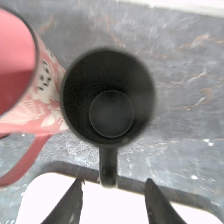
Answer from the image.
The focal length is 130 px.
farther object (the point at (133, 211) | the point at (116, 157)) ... the point at (133, 211)
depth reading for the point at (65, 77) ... 0.107 meters
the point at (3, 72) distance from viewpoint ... 0.132 meters
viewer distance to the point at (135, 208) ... 0.171 meters
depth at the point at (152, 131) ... 0.192 meters
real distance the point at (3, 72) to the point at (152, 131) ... 0.196 meters
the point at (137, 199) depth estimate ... 0.173 meters
